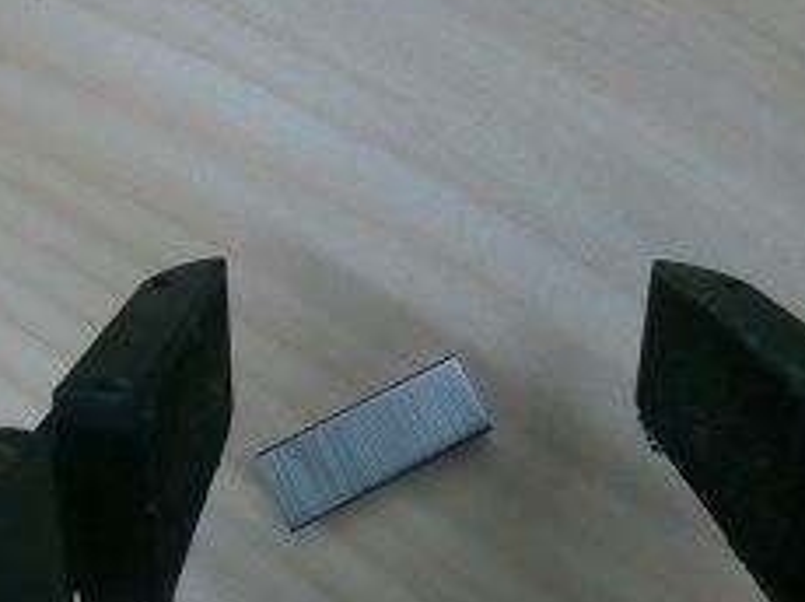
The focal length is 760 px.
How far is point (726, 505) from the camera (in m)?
0.079
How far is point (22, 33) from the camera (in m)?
0.142
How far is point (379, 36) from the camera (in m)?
0.139
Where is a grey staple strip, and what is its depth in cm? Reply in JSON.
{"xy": [330, 463], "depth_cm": 11.5}
